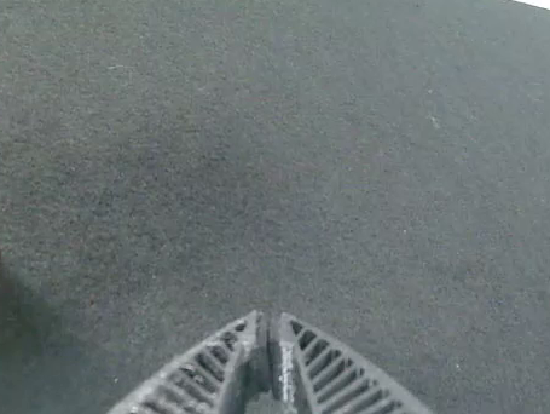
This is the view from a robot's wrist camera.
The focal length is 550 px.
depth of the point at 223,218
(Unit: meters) Roughly 0.223 meters from the viewpoint.
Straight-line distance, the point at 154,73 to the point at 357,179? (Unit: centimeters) Best guess: 10.8 centimeters.
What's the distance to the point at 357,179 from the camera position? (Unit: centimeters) That's 24.6 centimeters.
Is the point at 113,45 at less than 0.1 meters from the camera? No.
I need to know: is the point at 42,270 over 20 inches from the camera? No.
